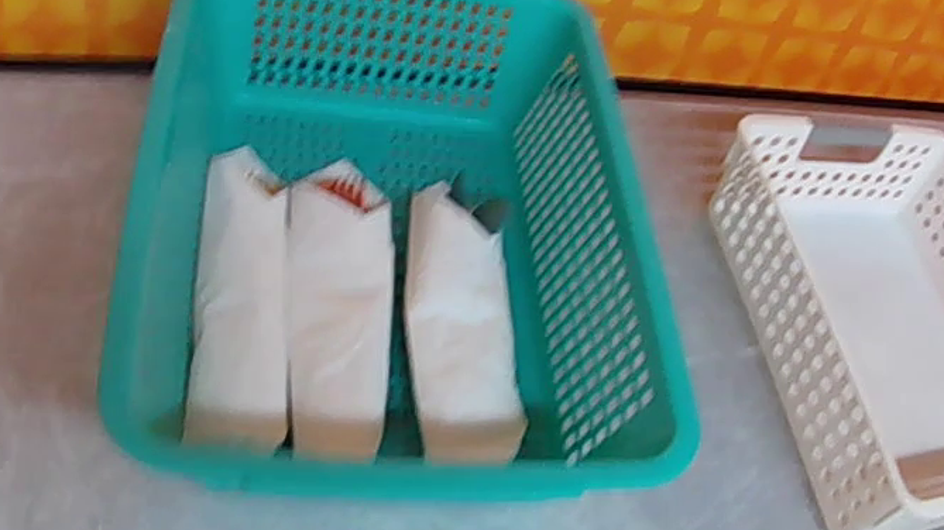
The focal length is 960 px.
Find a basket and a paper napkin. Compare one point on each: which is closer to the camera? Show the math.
Basket: at (407, 479), depth ≈ 36.0 cm
Paper napkin: at (460, 324), depth ≈ 51.3 cm
Depths: 36.0 < 51.3
Closer: basket
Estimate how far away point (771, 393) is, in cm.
56.7
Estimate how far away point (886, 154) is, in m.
0.669
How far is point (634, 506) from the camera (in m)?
0.490
